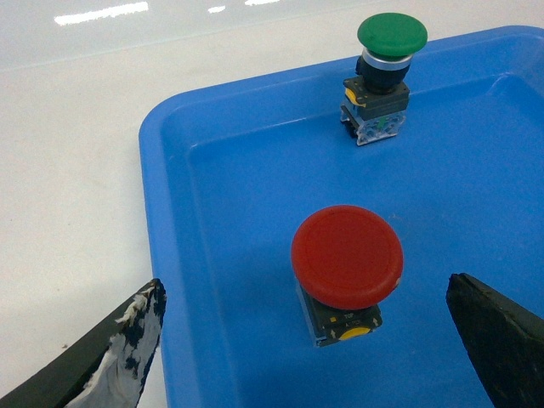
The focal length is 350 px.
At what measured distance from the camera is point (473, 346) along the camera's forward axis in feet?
0.296

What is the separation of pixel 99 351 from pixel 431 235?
0.613 feet

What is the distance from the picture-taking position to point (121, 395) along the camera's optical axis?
2.94 inches

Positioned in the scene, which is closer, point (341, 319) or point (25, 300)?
point (341, 319)

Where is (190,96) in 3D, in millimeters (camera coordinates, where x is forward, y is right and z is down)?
(235, -59, -80)

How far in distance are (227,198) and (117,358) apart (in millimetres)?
156

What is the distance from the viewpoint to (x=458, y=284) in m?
0.096

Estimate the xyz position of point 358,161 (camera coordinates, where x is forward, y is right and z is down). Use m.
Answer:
(0.236, 0.056, -0.036)

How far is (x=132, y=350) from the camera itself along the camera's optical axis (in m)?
0.078

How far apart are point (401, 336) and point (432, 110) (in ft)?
0.585

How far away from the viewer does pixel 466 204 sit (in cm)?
21.5

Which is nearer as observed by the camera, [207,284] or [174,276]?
[174,276]

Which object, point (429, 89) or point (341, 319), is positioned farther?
point (429, 89)

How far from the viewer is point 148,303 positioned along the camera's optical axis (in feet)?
0.281

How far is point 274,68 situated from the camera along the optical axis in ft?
0.992

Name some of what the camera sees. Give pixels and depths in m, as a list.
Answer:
- red button (346,266): 0.115 m

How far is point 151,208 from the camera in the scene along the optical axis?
0.601 feet

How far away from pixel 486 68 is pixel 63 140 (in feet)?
1.119
